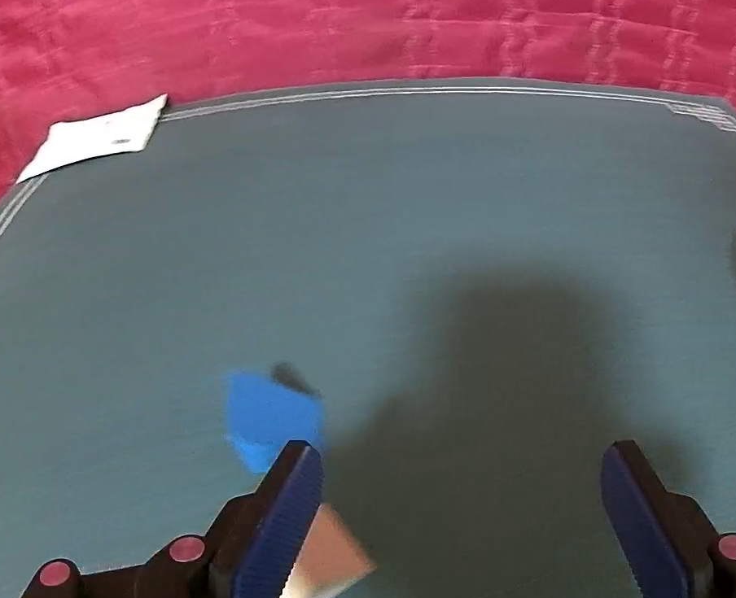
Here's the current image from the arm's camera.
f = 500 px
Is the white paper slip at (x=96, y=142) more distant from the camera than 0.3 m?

yes

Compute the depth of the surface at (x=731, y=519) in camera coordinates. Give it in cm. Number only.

13.4

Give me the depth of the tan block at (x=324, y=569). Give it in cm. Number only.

14.1

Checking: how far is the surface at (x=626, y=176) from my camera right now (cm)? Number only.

31.5

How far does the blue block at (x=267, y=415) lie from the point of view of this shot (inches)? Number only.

6.8

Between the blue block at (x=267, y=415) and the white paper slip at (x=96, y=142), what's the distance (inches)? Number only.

15.1

